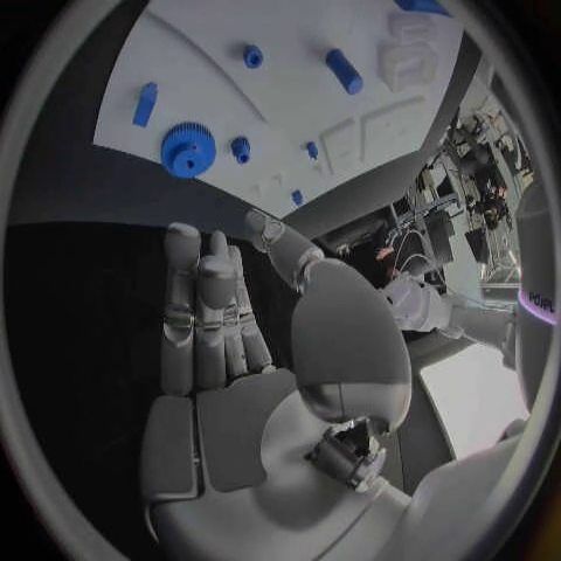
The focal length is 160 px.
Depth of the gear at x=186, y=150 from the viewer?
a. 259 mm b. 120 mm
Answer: b.
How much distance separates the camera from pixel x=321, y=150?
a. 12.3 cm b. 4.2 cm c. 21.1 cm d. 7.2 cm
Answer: c.
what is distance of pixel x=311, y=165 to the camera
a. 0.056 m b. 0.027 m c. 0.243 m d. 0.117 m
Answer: c.
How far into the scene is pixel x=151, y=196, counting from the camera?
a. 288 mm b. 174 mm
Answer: b.
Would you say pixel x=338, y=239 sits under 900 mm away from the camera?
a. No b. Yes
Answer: a.
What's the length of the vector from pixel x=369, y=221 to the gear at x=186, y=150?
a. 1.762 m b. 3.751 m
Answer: a.
